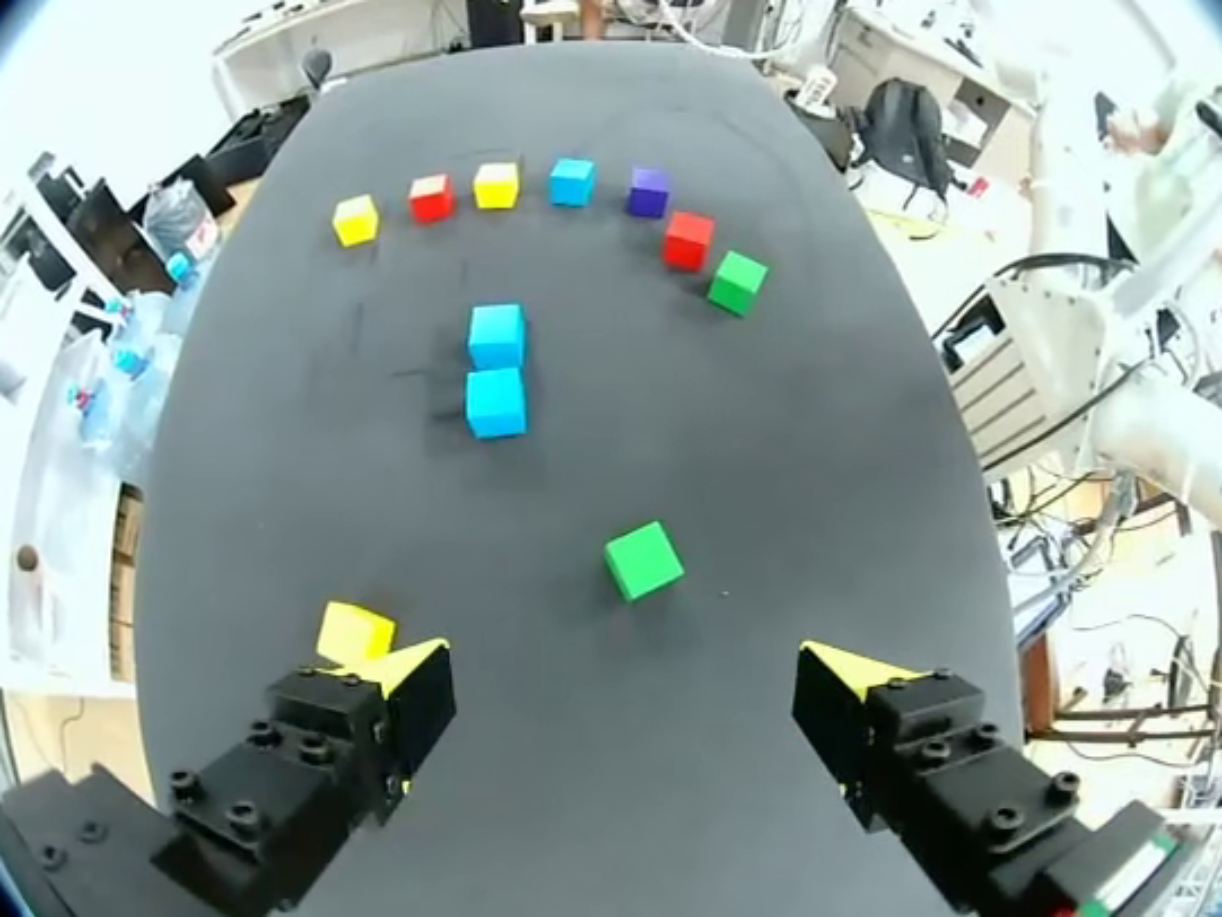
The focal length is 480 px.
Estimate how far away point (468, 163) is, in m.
0.375
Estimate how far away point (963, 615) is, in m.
0.258
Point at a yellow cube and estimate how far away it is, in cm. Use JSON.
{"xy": [498, 181], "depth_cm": 32.4}
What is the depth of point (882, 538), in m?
0.274
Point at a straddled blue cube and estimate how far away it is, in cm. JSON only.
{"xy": [493, 391], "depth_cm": 25.7}
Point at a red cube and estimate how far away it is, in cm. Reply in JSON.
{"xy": [687, 233], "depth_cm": 31.1}
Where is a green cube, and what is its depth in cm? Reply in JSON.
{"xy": [642, 561], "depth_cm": 23.1}
